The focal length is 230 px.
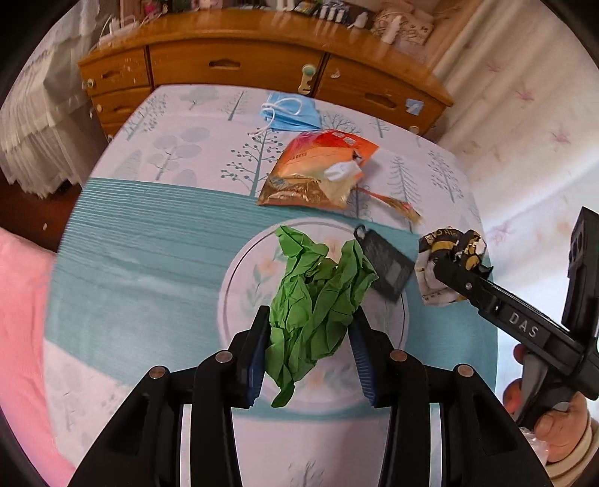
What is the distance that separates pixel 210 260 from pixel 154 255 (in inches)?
2.63

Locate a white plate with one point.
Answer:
[240,285]

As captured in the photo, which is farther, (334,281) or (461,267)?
(461,267)

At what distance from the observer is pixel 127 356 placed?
0.16 metres

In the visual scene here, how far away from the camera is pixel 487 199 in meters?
0.37

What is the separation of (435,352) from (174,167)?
41.7 centimetres

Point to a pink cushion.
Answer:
(21,318)

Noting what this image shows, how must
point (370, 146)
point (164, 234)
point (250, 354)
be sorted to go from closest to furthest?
point (250, 354), point (164, 234), point (370, 146)

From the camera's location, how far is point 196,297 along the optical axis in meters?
0.20

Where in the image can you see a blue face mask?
(290, 114)

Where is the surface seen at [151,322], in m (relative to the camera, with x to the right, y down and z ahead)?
(-0.152, 0.067, 0.182)

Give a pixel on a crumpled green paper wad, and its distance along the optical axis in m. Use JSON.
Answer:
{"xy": [315, 300], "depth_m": 0.098}

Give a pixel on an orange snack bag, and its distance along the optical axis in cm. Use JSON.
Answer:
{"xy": [318, 169], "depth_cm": 27.1}

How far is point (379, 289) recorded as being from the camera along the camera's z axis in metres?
0.25

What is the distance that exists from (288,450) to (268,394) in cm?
6.6

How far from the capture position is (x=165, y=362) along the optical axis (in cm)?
17.2

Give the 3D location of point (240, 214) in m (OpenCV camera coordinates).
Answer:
(-0.073, -0.044, 0.245)

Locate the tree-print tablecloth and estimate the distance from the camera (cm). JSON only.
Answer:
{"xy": [150, 244], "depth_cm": 21.1}

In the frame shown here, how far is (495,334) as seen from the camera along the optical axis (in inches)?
11.02

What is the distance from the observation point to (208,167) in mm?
266

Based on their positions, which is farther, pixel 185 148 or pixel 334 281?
pixel 185 148

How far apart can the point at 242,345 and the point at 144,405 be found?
0.05 meters

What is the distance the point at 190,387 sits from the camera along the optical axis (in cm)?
6.2
